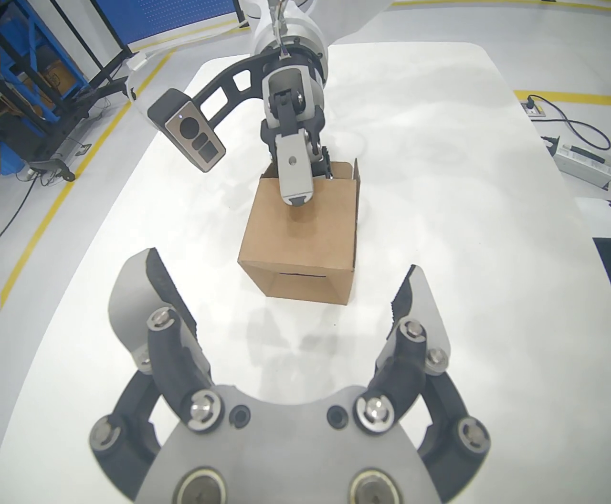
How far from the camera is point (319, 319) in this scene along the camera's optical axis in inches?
8.39

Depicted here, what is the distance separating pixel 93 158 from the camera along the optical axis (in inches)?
63.57

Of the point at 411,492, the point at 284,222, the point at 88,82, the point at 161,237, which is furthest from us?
the point at 88,82

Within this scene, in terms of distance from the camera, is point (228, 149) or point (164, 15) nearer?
point (228, 149)

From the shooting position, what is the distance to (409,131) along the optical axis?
30.9 cm

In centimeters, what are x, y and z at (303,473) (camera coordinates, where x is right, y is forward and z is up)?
(0.3, 4.9, -4.9)

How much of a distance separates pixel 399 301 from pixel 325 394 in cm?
12.3

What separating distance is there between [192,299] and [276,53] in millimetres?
243

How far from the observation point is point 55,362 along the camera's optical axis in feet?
0.752

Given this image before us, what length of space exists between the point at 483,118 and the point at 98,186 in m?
1.923

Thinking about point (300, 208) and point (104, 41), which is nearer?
point (300, 208)

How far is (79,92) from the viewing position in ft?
5.996

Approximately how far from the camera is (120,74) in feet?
7.704

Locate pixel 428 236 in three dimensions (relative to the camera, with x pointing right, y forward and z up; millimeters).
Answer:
(143, 235, 20)

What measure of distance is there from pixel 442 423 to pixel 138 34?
12.957 ft

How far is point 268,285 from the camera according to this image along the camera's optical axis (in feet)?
0.672

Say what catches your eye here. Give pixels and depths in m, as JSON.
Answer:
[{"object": "carton", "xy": [306, 230], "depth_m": 0.171}]

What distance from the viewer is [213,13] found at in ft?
7.181
